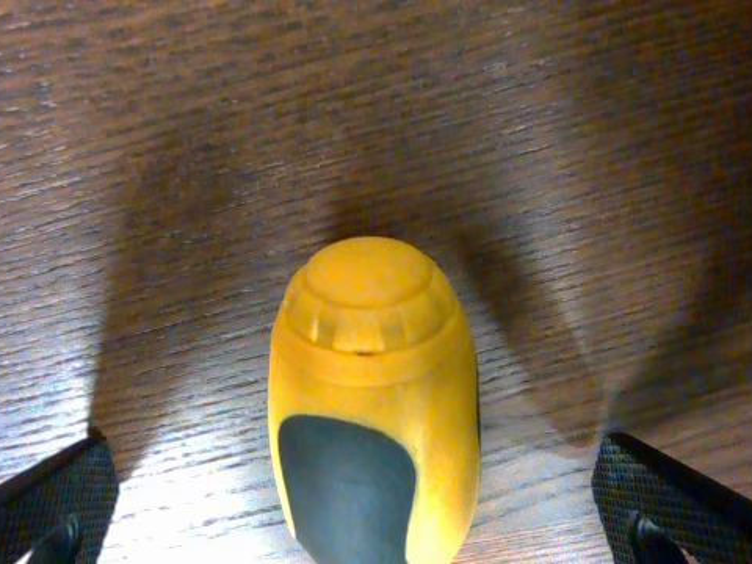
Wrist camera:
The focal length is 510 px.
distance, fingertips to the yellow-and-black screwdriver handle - 42 millimeters
